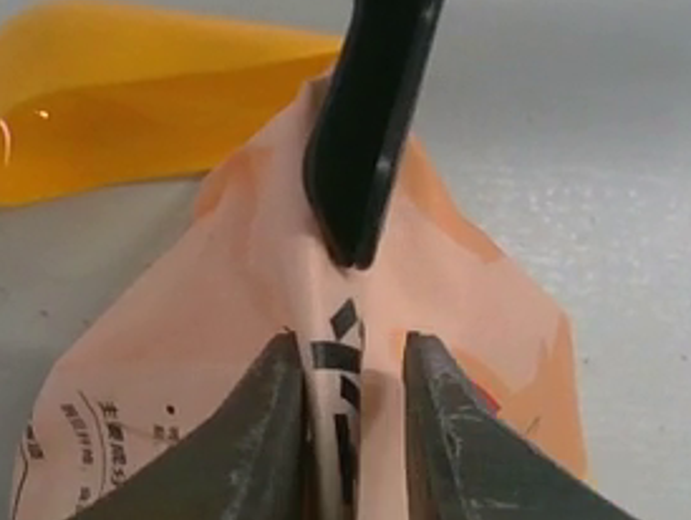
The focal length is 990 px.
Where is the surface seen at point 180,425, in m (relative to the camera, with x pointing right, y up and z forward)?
(-0.031, -0.031, 0.189)

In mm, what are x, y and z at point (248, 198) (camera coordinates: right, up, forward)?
(-16, 11, 167)

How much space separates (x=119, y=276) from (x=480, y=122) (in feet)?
0.409

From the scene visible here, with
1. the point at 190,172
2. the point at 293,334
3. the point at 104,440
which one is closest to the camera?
the point at 293,334

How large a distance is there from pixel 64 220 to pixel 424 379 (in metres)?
0.195

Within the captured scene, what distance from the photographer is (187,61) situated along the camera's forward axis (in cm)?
24.8

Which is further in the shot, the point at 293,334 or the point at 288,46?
the point at 288,46

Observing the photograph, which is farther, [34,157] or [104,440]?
[34,157]

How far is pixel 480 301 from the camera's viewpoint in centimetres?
18.1

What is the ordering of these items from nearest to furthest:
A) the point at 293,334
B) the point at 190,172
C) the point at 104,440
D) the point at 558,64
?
the point at 293,334, the point at 104,440, the point at 190,172, the point at 558,64

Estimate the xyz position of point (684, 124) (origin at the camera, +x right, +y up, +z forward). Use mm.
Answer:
(116, 46, 333)

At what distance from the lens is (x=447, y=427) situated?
0.349 feet

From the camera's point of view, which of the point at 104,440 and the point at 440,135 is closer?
the point at 104,440

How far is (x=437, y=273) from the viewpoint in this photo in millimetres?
170

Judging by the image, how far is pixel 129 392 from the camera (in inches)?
7.64

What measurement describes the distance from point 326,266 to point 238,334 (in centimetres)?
3.6

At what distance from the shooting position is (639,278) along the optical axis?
31.9 centimetres

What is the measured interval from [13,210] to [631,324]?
0.194 meters

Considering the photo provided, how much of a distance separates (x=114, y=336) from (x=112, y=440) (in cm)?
2.2

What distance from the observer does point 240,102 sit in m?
0.267

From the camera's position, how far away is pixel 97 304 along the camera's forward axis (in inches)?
11.43

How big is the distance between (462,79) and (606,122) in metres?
0.051

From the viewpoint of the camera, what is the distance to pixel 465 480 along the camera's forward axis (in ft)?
0.302
